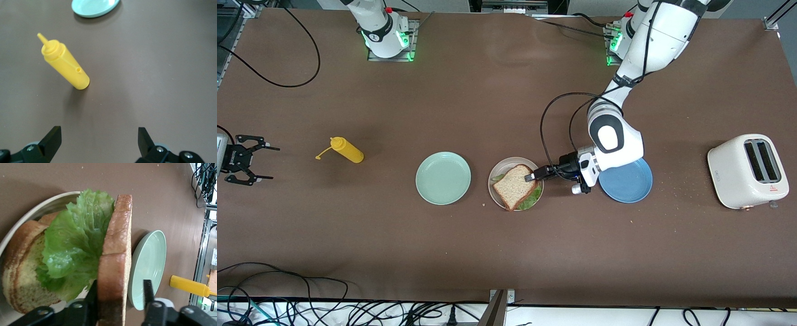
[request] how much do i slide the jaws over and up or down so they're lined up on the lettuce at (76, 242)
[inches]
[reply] 1.6 inches to the left, 1.7 inches up
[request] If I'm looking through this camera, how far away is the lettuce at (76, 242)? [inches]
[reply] 6.3 inches
